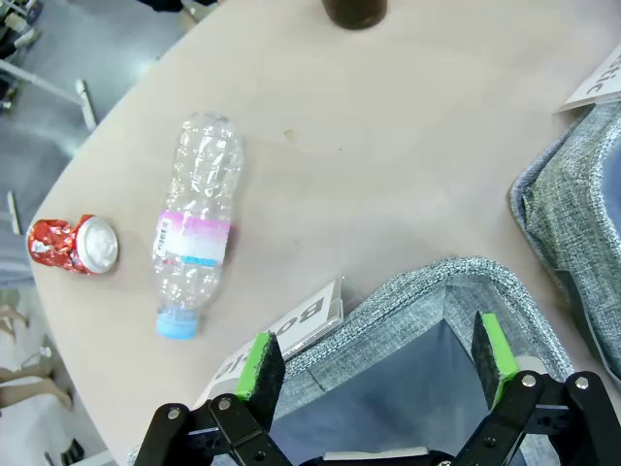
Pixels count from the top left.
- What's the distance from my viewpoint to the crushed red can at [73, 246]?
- 28.4 cm
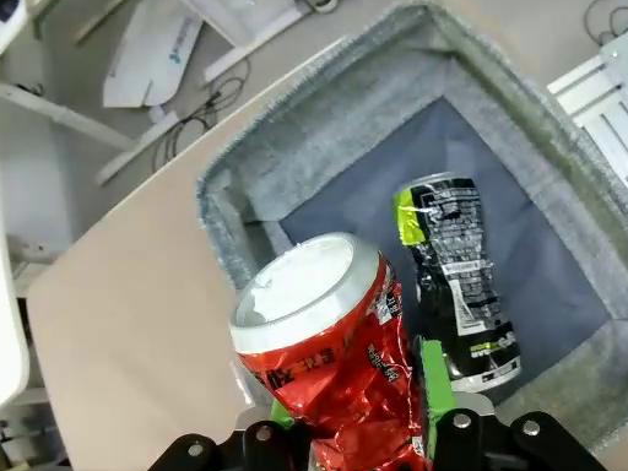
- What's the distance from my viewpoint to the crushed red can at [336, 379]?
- 10.6 cm
